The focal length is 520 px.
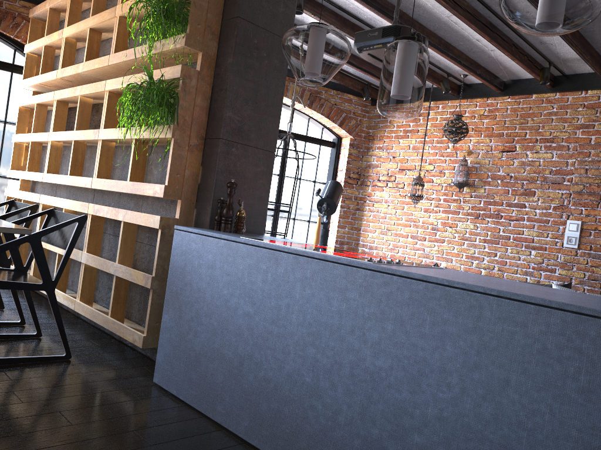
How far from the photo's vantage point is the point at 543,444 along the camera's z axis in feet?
4.45

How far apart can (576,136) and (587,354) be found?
4301 mm

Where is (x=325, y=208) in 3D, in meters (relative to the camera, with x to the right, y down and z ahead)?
(0.26, -0.20, 5.41)

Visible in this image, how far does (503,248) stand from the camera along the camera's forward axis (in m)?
5.35

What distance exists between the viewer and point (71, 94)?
12.7 feet

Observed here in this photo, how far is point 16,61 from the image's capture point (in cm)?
3747

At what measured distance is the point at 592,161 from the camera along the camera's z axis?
4.84 m

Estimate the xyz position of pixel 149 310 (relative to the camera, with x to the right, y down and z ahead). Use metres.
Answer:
(-0.82, 0.45, 2.83)

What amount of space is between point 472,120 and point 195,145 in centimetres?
383

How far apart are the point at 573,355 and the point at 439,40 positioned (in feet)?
12.5

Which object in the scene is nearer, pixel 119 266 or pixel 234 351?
pixel 234 351

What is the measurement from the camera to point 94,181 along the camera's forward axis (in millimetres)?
3443

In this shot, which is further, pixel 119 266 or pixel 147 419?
pixel 119 266

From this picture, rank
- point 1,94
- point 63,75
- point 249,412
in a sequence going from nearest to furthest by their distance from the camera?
point 249,412 < point 63,75 < point 1,94

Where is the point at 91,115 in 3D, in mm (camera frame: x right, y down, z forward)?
(-1657, -898, 4121)

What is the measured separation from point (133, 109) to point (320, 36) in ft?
3.70

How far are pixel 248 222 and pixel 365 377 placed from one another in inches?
58.2

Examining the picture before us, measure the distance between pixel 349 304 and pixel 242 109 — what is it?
4.96 feet

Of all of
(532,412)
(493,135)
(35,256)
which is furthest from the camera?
(493,135)

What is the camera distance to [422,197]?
5813 mm

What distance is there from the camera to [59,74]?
4.08m

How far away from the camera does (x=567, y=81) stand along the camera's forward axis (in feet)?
16.5

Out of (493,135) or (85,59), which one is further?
(493,135)
